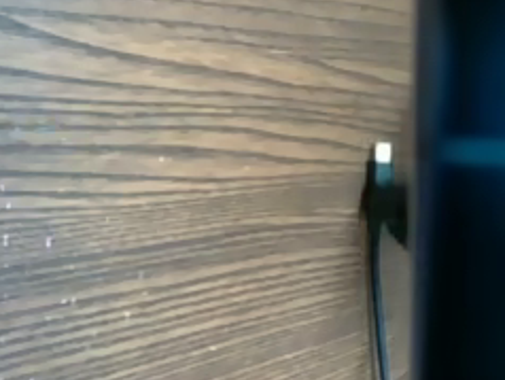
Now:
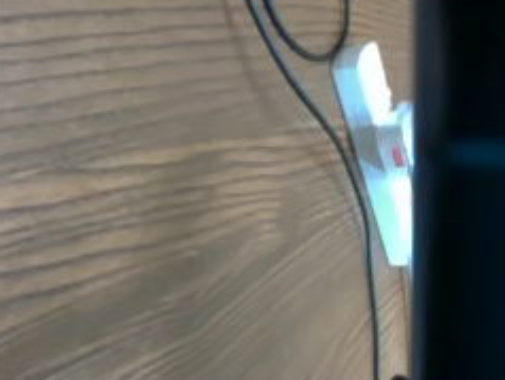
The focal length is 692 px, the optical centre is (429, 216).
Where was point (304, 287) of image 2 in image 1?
hidden
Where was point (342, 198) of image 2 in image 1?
out of view
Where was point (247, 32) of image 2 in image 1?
out of view
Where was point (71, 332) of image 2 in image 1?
[290, 199]
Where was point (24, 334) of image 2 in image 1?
[254, 186]
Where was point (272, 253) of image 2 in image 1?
hidden
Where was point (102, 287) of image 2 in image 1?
[322, 171]
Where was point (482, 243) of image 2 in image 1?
on the gripper
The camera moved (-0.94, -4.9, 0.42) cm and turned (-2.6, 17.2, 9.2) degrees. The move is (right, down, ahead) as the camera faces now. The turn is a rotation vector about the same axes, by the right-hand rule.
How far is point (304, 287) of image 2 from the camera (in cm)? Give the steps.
In image 1: hidden, so can't triangulate
Depth: about 47.5 cm
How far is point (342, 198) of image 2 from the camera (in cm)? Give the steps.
In image 1: out of view, so can't triangulate
Depth: about 55.1 cm
